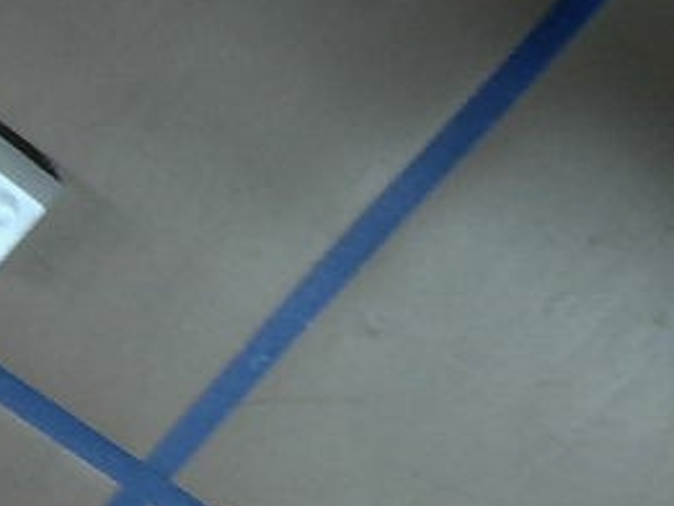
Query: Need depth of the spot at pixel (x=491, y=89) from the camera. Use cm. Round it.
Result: Roughly 32 centimetres
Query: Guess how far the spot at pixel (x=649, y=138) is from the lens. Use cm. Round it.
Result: Roughly 32 centimetres
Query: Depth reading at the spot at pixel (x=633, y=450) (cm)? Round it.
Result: Roughly 36 centimetres
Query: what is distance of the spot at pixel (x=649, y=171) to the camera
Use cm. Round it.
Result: Roughly 33 centimetres
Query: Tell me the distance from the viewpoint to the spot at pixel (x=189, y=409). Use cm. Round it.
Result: Roughly 36 centimetres
